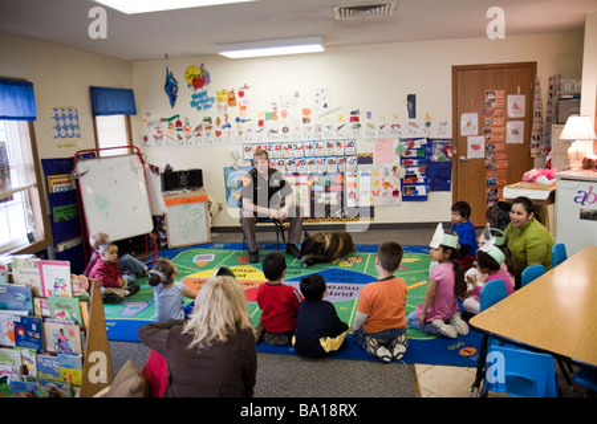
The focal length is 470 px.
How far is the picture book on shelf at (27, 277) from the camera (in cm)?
261.5
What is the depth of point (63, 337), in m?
2.600
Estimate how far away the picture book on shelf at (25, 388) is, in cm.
271.6
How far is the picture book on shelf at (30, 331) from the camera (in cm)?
263.3
